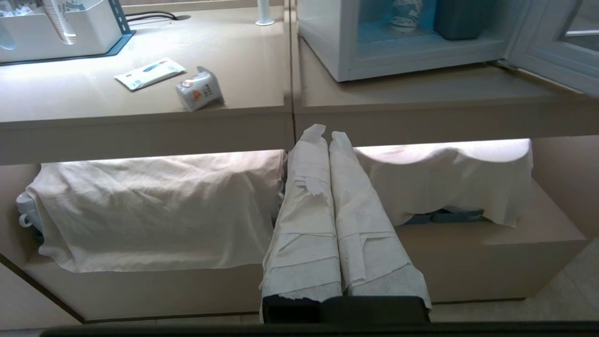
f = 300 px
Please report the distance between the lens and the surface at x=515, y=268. roughly 99.2 centimeters
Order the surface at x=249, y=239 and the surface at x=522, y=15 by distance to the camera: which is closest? the surface at x=522, y=15
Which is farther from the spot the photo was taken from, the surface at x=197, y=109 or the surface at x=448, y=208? the surface at x=448, y=208
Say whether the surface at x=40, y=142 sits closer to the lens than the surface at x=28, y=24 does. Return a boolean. true
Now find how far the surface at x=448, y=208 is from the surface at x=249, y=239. roughly 60.2 centimeters
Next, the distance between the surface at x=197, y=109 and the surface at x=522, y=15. roughly 61.2 centimeters
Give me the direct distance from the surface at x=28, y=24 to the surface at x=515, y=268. roughly 151.2 centimeters
